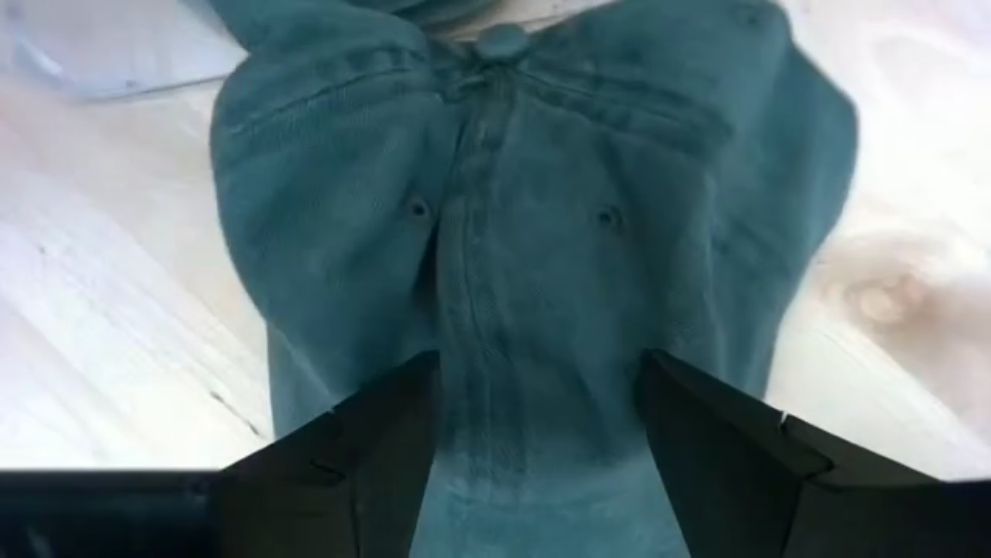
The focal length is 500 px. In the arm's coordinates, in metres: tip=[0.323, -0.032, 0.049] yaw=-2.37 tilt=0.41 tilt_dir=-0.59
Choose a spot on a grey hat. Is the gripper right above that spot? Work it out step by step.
Grey hat: pixel (542, 202)
Going straight down, the gripper lands at: (546, 366)
Gap right in the picture ≈ -0.001 m
Gap up in the picture ≈ 0.040 m
Picture right, in the arm's axes = (cos(yaw), sin(yaw)) = (cos(-2.37), sin(-2.37)) = (-0.717, -0.697)
Picture up, in the arm's axes = (-sin(yaw), cos(yaw)) = (0.697, -0.717)
Move = gap right × picture right + gap up × picture up = -0.001 × (-0.717, -0.697) + 0.040 × (0.697, -0.717) = (0.029, -0.028) m
New position = tip + move = (0.323, -0.032) + (0.029, -0.028) = (0.352, -0.060) m
Length of the move = √(0.029² + (-0.028)²) = 0.040 m
Lined up (within 0.02 m)? 0.040 ≥ 0.02, so no
